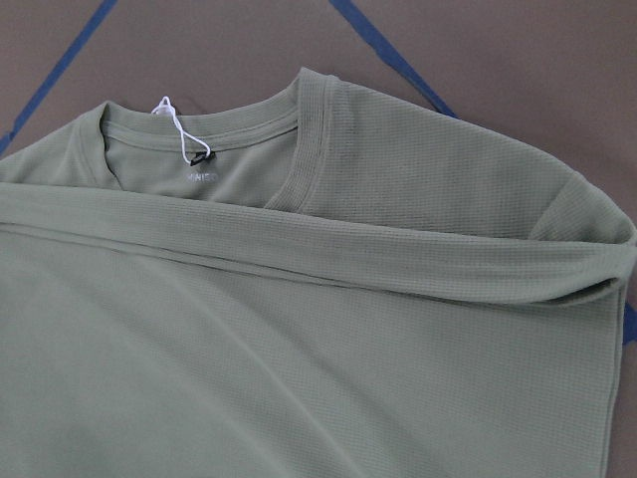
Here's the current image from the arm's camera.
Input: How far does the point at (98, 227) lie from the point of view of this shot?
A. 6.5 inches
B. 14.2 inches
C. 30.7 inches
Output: B.
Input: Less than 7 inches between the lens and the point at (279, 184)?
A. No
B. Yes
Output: A.
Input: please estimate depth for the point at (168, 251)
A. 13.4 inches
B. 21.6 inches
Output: A.
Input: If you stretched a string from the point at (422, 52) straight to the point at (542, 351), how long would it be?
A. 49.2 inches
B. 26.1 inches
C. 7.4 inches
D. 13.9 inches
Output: C.
